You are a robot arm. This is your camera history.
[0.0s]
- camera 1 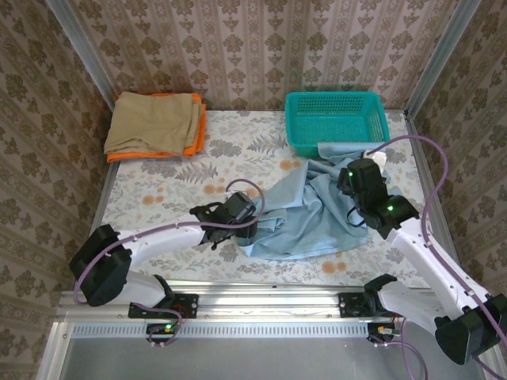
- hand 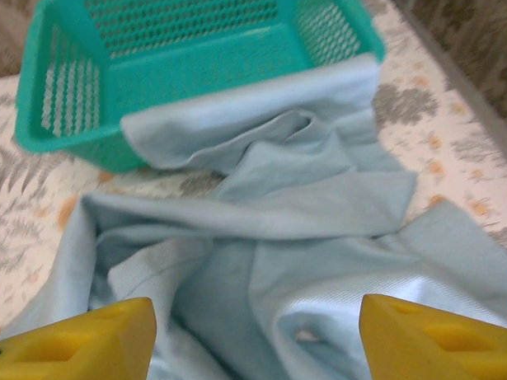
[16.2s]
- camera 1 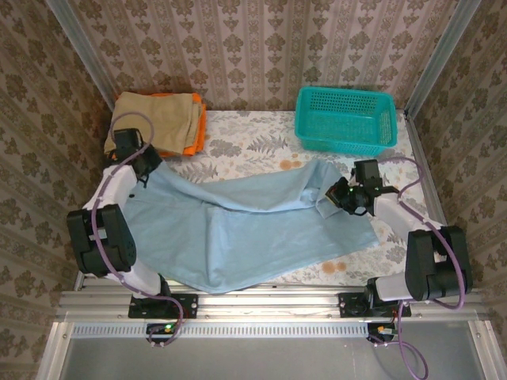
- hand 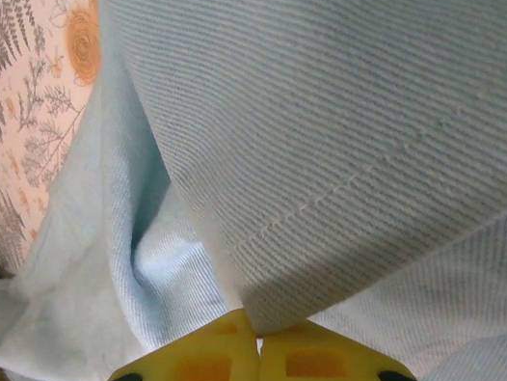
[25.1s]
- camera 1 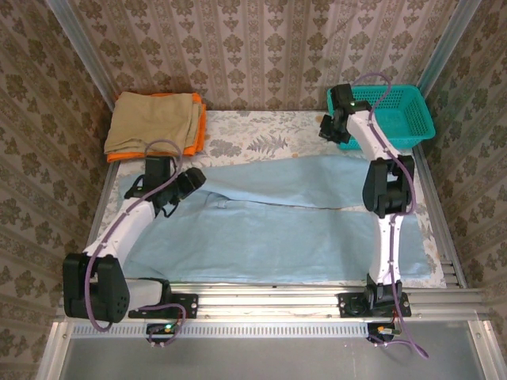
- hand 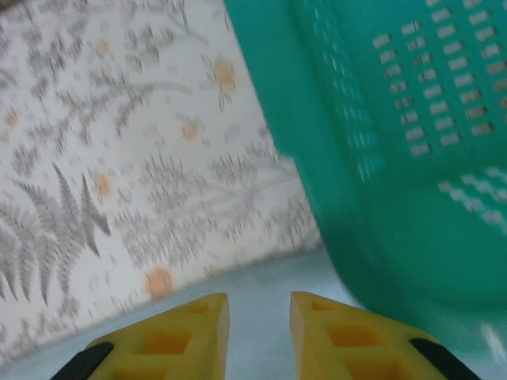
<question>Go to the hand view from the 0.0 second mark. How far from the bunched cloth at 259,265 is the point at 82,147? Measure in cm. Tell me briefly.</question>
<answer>Roughly 20 cm in a straight line.</answer>
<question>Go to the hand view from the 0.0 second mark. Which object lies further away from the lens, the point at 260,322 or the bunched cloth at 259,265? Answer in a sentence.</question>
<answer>The bunched cloth at 259,265, it's more distant.</answer>
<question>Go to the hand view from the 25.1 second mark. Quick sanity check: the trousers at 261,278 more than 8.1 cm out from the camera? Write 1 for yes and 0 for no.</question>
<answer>1</answer>
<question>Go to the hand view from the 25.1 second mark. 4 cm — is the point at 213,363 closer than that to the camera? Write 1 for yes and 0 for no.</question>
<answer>0</answer>
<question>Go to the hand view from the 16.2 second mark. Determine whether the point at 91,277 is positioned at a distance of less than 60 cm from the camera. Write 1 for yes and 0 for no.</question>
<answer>1</answer>
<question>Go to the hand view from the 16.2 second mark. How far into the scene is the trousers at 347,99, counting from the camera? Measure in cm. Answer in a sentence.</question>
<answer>It's roughly 8 cm from the lens.</answer>
